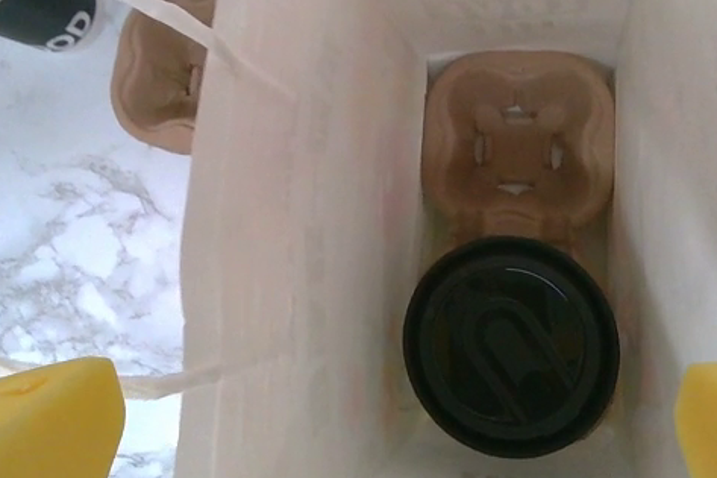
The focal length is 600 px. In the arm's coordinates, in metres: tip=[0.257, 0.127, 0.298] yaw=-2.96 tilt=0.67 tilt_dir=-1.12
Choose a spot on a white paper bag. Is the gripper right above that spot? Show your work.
White paper bag: pixel (267, 246)
Spot straight below the gripper: (479, 330)
Error right in the picture: about -0.049 m
Error up in the picture: about 0.027 m
Picture right, in the arm's axes = (cos(yaw), sin(yaw)) = (cos(-2.96), sin(-2.96)) = (-0.984, -0.181)
Picture up, in the arm's axes = (-sin(yaw), cos(yaw)) = (0.181, -0.984)
Move = error right * picture right + error up * picture up = -0.049 * (-0.984, -0.181) + 0.027 * (0.181, -0.984) = (0.053, -0.018) m
Target = tip + move = (0.257, 0.127) + (0.053, -0.018) = (0.310, 0.109) m
Length of the move = sqrt(0.053^2 + (-0.018)^2) = 0.056 m
Lined up (within 0.02 m)? 0.056 >= 0.02, so no
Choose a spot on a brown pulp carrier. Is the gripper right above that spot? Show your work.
Brown pulp carrier: pixel (517, 132)
Spot straight below the gripper: (479, 330)
Error right in the picture: about 0.018 m
Error up in the picture: about 0.114 m
Picture right, in the arm's axes = (cos(yaw), sin(yaw)) = (cos(-2.96), sin(-2.96)) = (-0.984, -0.181)
Picture up, in the arm's axes = (-sin(yaw), cos(yaw)) = (0.181, -0.984)
Move = error right * picture right + error up * picture up = 0.018 * (-0.984, -0.181) + 0.114 * (0.181, -0.984) = (0.003, -0.115) m
Target = tip + move = (0.257, 0.127) + (0.003, -0.115) = (0.260, 0.012) m
Length of the move = sqrt(0.003^2 + (-0.115)^2) = 0.115 m
Lined up (within 0.02 m)? 0.115 >= 0.02, so no
